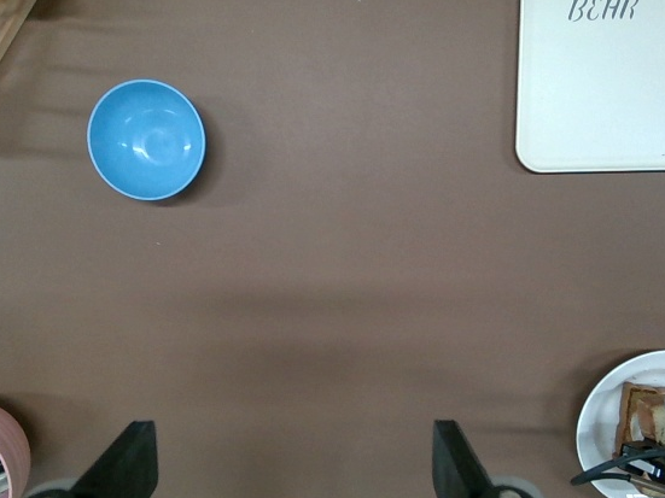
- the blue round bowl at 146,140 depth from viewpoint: 56.9 cm
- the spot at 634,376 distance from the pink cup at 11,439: 78.9 cm
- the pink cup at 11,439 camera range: 56.3 cm
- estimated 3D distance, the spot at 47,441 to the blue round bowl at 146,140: 43.5 cm
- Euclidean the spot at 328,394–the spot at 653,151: 51.3 cm
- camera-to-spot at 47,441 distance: 62.8 cm
